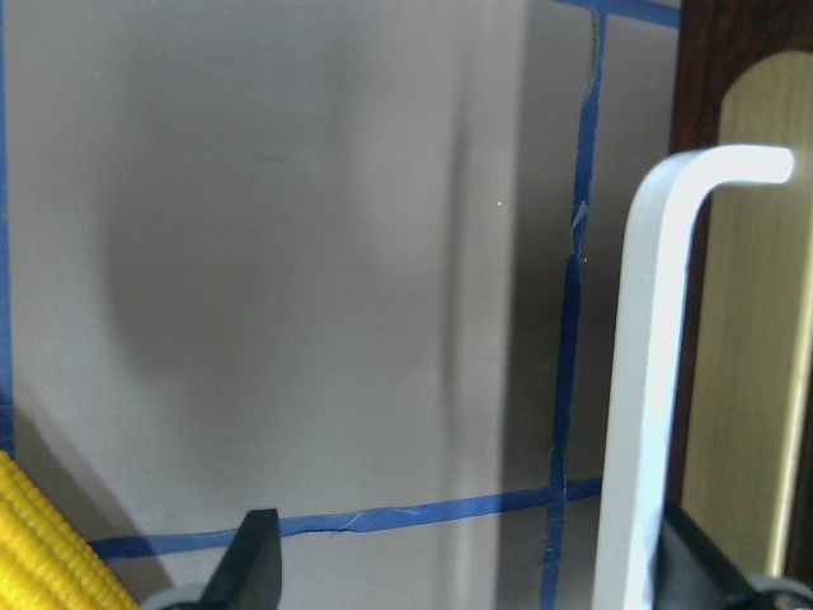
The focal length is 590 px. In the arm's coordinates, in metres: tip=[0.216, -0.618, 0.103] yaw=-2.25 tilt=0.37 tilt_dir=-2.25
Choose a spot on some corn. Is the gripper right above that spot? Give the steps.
Corn: pixel (52, 571)
Where the gripper would land: (351, 413)
Error right in the picture ≈ -0.112 m
Error up in the picture ≈ -0.027 m
Picture right, in the arm's axes = (cos(yaw), sin(yaw)) = (cos(-2.25), sin(-2.25)) = (-0.628, -0.778)
Picture up, in the arm's axes = (-sin(yaw), cos(yaw)) = (0.778, -0.628)
Move = error right · picture right + error up · picture up = -0.112 · (-0.628, -0.778) + (-0.027) · (0.778, -0.628) = (0.049, 0.104) m
Target = tip + move = (0.216, -0.618) + (0.049, 0.104) = (0.265, -0.514) m
Distance to move = √(0.049² + 0.104²) = 0.115 m
Lined up (within 0.02 m)? 0.115 ≥ 0.02, so no
